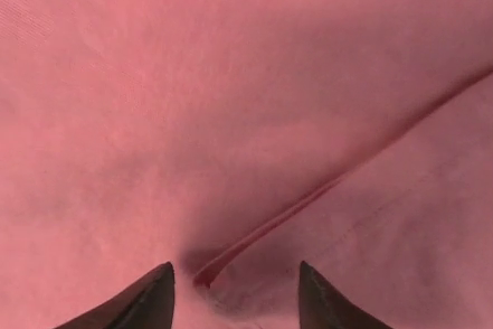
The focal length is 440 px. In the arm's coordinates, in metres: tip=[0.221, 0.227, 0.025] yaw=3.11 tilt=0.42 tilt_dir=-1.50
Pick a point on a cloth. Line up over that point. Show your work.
Cloth: at (379, 120)
Going straight down, the gripper lands at: (237, 261)
Gap right in the image ≈ 0.044 m
Gap up in the image ≈ 0.050 m
Image right, in the arm's axes = (cos(yaw), sin(yaw)) = (cos(3.11), sin(3.11)) = (-1.000, 0.032)
Image up, in the arm's axes = (-sin(yaw), cos(yaw)) = (-0.032, -1.000)
Move = gap right × image right + gap up × image up = 0.044 × (-1.000, 0.032) + 0.050 × (-0.032, -1.000) = (-0.046, -0.049) m
New position = tip + move = (0.221, 0.227) + (-0.046, -0.049) = (0.175, 0.178) m
Distance to move = √((-0.046)² + (-0.049)²) = 0.067 m
Lined up before the move (within 0.02 m)? 0.067 ≥ 0.02, so no
